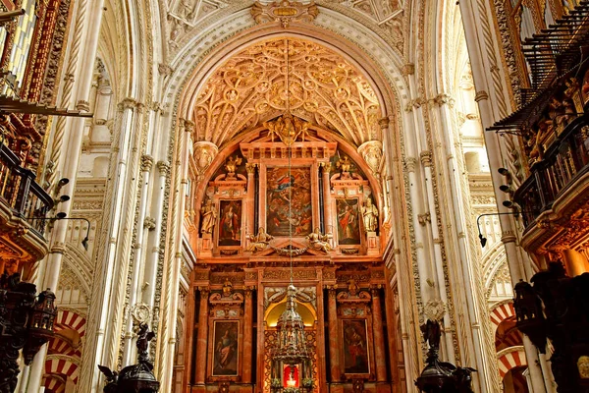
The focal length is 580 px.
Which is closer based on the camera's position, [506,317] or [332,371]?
[506,317]

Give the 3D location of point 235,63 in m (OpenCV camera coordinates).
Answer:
(-2.17, -4.86, 21.20)

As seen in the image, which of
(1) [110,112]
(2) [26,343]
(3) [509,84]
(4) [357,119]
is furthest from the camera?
(4) [357,119]

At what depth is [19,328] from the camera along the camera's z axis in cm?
777

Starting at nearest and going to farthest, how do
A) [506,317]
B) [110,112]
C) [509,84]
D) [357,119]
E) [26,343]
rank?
[26,343], [509,84], [506,317], [110,112], [357,119]

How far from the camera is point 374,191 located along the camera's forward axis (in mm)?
24094

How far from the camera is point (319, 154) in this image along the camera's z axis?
24.8 metres

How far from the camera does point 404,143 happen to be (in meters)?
16.5

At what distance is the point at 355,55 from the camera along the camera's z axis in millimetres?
18453

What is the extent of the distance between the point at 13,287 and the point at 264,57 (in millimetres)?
14980

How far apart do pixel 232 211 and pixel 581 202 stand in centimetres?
1816

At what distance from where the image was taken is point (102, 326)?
12.8 m

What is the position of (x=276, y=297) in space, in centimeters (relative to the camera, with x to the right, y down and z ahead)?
(-69, 381, 2195)

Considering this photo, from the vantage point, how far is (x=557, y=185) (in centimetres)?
748

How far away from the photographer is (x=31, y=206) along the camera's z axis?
844 centimetres

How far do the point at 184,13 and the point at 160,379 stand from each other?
1093 centimetres

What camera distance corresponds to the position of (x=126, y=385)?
1182 centimetres

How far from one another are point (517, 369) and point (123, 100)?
1425 centimetres

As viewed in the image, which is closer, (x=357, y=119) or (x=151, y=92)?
(x=151, y=92)

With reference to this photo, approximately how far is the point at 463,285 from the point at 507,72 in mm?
5207

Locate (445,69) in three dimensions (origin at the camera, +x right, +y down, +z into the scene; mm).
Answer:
(4093, -3453, 15750)

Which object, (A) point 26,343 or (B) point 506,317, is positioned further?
(B) point 506,317

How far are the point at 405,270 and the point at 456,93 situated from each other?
603 cm
